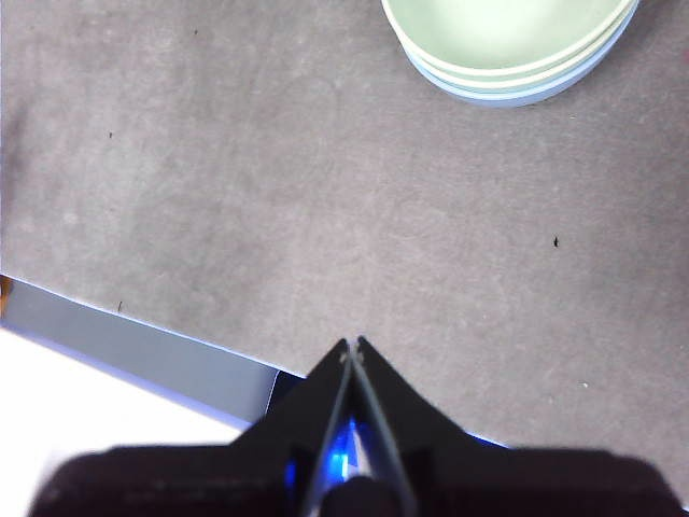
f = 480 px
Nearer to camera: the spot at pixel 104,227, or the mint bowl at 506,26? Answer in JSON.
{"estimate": "mint bowl at 506,26"}
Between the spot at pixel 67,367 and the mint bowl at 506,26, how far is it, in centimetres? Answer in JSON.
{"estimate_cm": 45.0}
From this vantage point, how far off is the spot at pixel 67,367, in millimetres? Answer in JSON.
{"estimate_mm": 433}
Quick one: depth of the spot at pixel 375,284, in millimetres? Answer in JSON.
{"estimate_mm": 340}
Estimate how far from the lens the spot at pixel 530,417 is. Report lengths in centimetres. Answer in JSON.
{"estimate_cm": 29.5}
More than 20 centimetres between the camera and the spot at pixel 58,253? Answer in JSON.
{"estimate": true}
